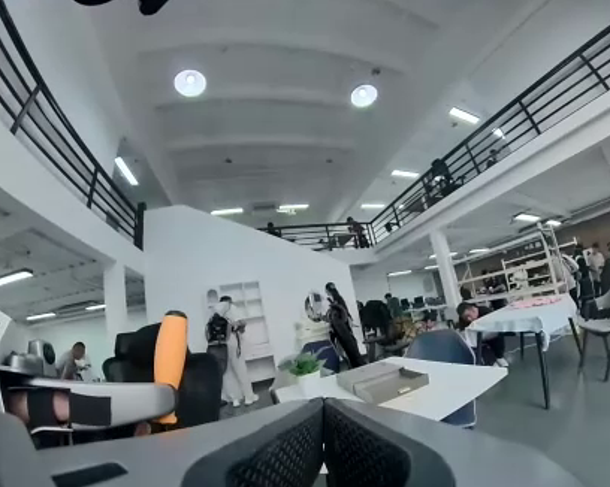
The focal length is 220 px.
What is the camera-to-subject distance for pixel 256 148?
20.730 feet

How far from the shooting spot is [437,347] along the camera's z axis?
3.756 ft

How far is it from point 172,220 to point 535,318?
17.095 ft

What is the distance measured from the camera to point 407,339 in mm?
2938

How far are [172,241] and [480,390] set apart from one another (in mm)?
4608

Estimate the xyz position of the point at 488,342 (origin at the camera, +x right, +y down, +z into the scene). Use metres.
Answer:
(1.970, 0.989, 1.802)

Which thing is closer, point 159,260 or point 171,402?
point 171,402

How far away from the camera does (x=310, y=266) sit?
4313mm

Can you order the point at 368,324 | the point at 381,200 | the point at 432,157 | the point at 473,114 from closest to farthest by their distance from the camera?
the point at 368,324 → the point at 473,114 → the point at 432,157 → the point at 381,200

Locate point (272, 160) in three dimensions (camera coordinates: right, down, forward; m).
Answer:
(-0.973, -2.504, 6.839)

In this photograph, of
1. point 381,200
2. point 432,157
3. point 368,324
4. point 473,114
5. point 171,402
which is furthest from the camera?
point 381,200

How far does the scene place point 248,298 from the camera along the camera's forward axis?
379.2cm

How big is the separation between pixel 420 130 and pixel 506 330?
5946mm

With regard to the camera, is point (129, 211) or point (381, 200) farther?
point (381, 200)

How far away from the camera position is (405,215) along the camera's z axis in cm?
562.1

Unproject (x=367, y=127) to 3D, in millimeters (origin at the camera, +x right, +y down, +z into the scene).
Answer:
(1677, -3342, 6147)

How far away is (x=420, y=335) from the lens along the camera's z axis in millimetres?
1261

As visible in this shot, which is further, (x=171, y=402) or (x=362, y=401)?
(x=362, y=401)

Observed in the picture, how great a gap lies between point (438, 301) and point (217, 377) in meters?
8.379

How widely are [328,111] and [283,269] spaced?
4236mm

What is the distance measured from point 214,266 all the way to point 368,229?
188.58 inches

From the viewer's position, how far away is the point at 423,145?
6102 mm

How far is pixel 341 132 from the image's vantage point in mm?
6237
